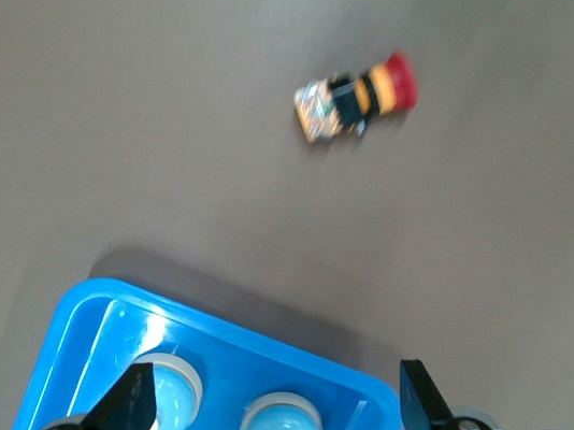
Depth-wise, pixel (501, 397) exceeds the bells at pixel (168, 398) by 4.6 centimeters.
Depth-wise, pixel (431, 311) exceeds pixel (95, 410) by 19.7 centimeters.
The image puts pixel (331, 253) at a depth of 30.7 centimeters.
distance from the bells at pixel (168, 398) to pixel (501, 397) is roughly 26.0 centimeters
